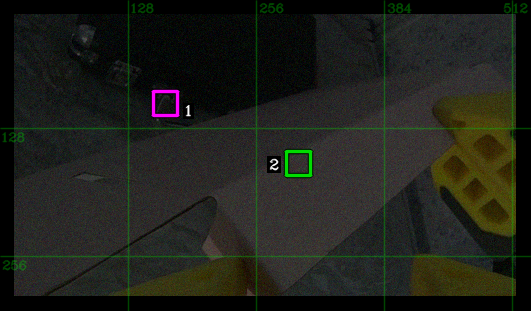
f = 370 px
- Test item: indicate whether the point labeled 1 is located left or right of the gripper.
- For the point labeled 1, it's left.
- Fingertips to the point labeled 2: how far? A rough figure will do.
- 3 centimeters from the fingertips.
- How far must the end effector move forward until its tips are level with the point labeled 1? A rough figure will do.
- 32 centimeters.
